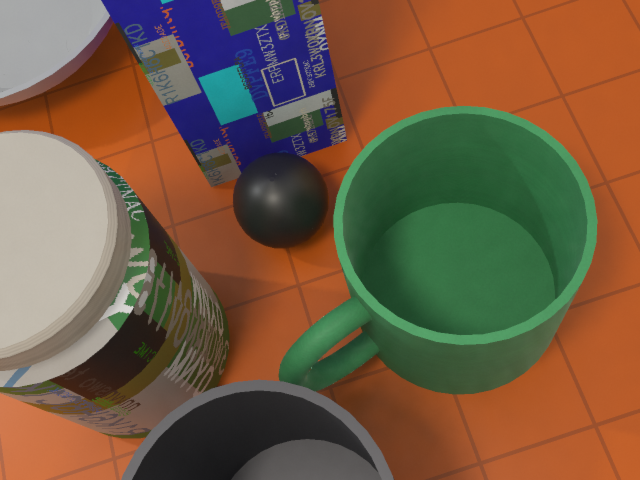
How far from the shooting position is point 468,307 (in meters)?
0.32

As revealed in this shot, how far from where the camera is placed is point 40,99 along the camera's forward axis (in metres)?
0.39

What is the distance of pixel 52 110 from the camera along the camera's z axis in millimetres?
388

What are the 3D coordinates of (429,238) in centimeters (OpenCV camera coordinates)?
(4.6, -0.1, 33.3)

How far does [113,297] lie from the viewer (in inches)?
8.74

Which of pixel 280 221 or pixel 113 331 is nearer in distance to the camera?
pixel 113 331

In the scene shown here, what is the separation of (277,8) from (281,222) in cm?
8.4

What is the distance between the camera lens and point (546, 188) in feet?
0.94

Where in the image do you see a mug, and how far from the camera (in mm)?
[453, 253], 330 mm

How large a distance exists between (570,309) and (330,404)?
140 mm

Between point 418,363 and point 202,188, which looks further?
point 202,188

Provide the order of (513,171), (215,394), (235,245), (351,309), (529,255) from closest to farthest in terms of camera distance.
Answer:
(215,394), (351,309), (513,171), (529,255), (235,245)

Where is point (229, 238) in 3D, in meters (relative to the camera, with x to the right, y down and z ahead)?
(-0.040, -0.001, 0.350)

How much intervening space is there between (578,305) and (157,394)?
167 millimetres

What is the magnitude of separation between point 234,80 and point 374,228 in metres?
0.08

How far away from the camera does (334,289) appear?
0.34m

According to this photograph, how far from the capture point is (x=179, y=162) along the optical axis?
368 millimetres

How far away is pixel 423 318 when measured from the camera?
321 millimetres
